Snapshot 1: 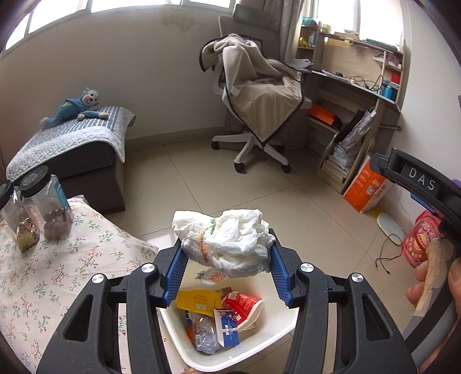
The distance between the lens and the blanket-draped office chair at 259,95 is 716 millimeters.
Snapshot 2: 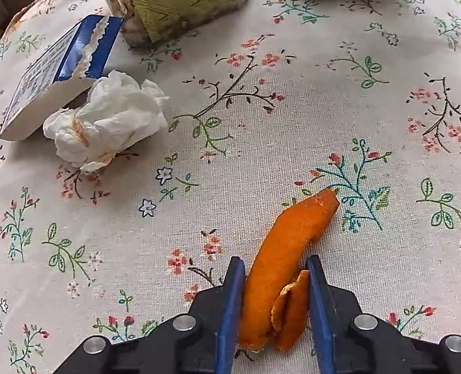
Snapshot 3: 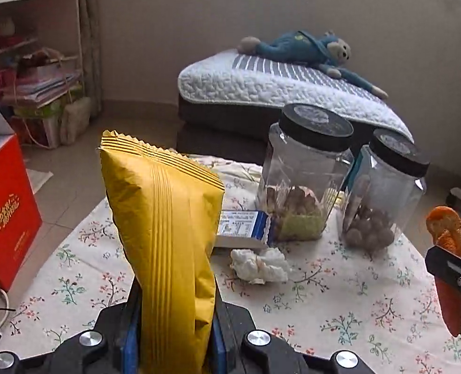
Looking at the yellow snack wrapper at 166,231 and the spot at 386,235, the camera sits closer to the yellow snack wrapper at 166,231.
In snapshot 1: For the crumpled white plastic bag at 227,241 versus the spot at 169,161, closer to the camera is the crumpled white plastic bag at 227,241.
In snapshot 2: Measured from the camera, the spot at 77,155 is 133 millimeters away.
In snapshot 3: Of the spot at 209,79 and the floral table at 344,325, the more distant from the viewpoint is the spot at 209,79.
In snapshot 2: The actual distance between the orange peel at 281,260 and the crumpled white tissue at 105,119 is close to 95 millimeters.
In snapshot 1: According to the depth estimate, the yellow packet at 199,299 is 370 millimeters from the camera.
